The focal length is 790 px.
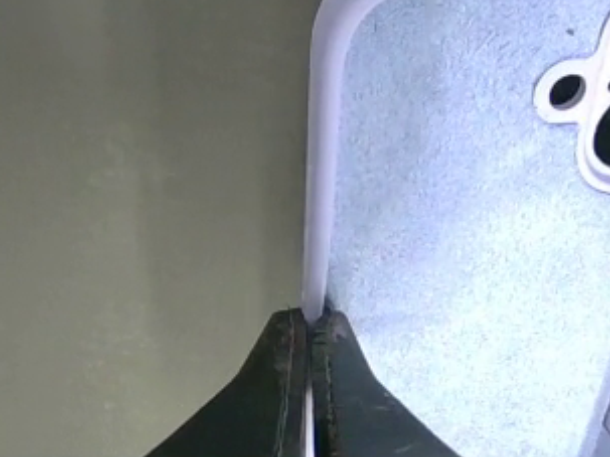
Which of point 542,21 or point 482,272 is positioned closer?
point 542,21

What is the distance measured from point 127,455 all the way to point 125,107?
112mm

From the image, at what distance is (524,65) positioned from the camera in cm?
13.0

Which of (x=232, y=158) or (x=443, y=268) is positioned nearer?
(x=443, y=268)

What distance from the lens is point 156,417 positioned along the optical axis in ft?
0.763

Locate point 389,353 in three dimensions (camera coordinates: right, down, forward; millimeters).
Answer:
(17, 25, 159)

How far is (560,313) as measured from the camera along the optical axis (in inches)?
6.34

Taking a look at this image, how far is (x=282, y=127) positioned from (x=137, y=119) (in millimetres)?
35

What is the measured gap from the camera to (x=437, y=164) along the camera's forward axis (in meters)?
0.138

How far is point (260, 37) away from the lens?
0.182 metres

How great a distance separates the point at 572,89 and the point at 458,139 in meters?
0.022

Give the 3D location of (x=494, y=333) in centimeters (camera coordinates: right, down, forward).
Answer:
(3.9, 2.1, 16.1)

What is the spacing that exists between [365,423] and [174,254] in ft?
0.404

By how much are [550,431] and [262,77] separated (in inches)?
4.18

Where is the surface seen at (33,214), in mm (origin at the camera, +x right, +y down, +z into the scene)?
(-67, -3, 193)

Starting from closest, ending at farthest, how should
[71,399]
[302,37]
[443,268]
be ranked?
[443,268] < [302,37] < [71,399]

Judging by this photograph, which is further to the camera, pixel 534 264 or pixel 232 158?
pixel 232 158

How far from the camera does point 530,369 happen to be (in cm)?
16.8

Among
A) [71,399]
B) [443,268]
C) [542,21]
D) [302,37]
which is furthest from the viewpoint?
[71,399]

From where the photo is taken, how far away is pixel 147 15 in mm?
175

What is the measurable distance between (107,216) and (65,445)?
0.078 metres

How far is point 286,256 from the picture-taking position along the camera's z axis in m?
0.214

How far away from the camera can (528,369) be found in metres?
0.168
